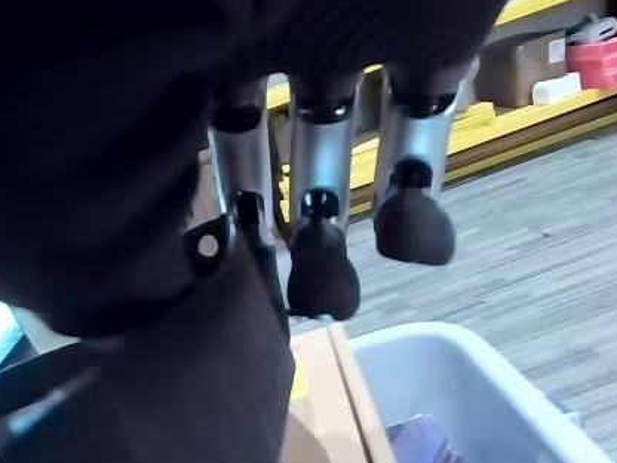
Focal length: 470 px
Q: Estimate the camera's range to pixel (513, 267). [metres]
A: 1.240
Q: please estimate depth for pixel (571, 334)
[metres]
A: 0.986
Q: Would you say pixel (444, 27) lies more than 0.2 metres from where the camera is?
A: No
